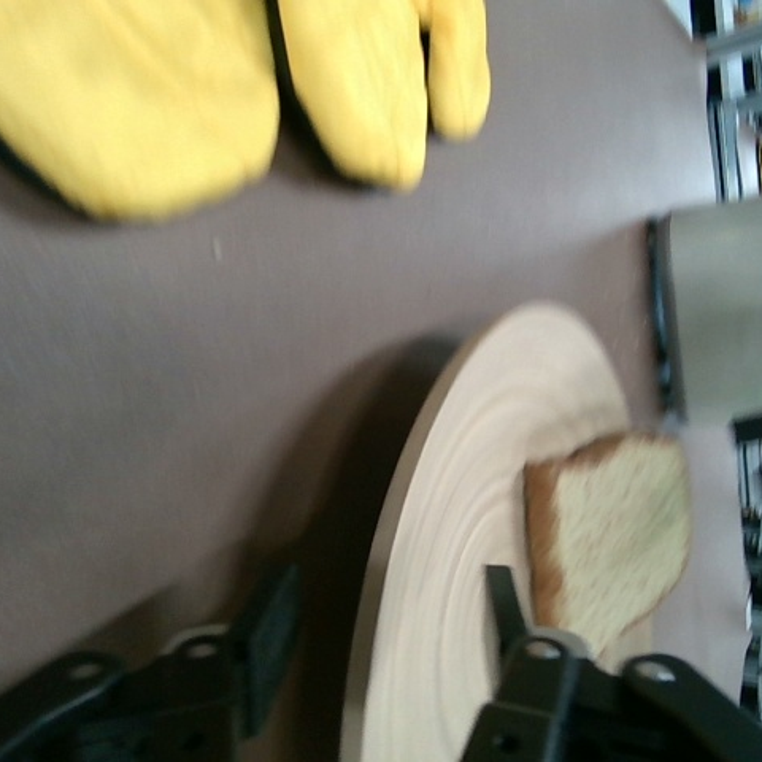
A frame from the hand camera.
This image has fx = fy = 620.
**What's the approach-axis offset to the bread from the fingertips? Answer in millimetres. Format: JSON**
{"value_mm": 143}

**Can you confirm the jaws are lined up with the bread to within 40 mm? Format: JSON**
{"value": false}

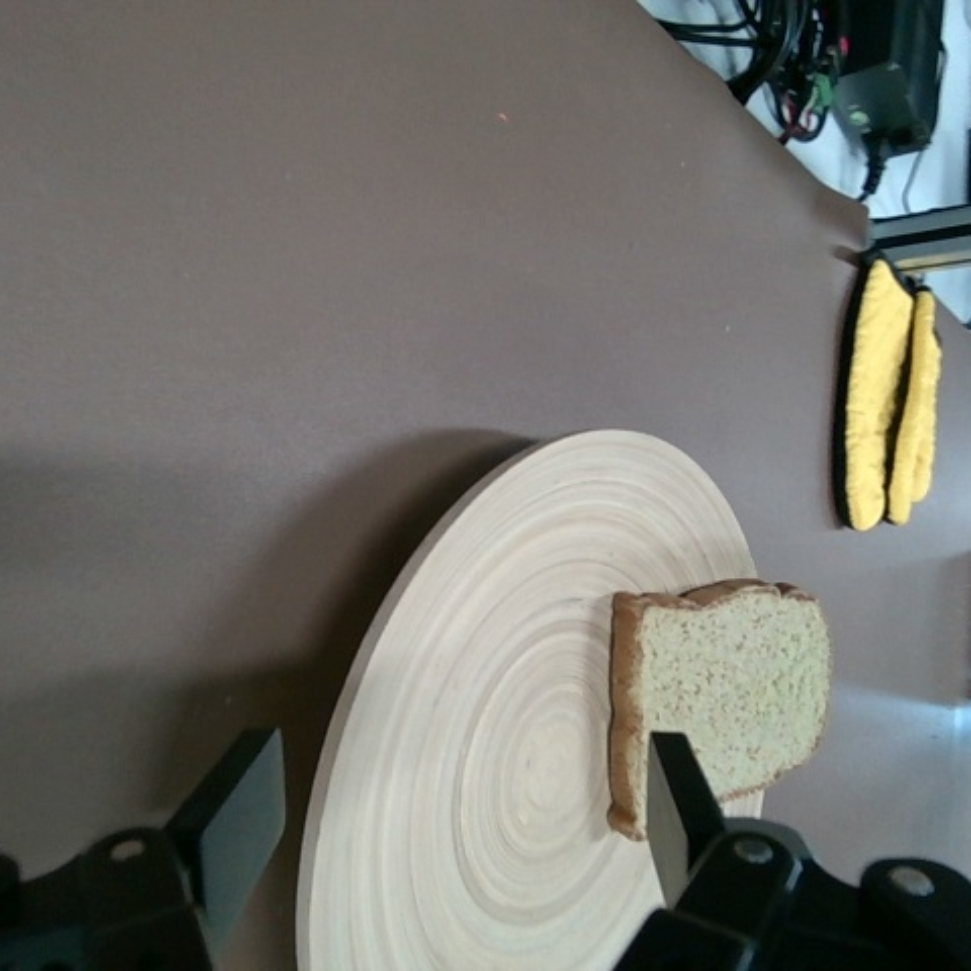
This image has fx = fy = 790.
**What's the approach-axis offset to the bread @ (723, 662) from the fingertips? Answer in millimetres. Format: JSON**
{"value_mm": 227}

